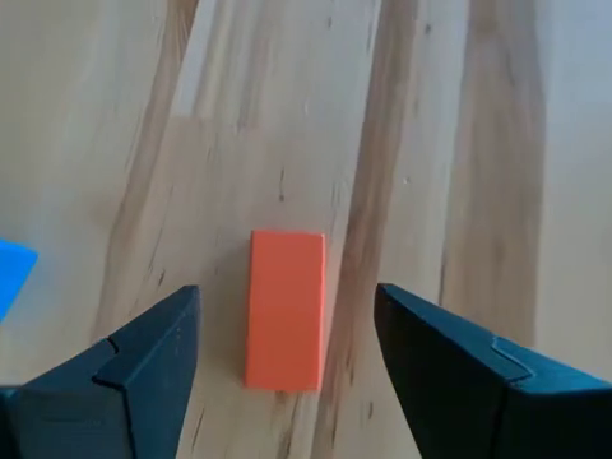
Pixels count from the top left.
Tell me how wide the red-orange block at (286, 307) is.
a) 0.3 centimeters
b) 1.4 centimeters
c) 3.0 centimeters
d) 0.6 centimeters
c) 3.0 centimeters
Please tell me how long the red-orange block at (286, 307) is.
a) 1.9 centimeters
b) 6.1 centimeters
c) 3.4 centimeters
b) 6.1 centimeters
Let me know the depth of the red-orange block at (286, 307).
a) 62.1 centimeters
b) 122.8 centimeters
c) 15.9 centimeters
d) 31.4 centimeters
c) 15.9 centimeters
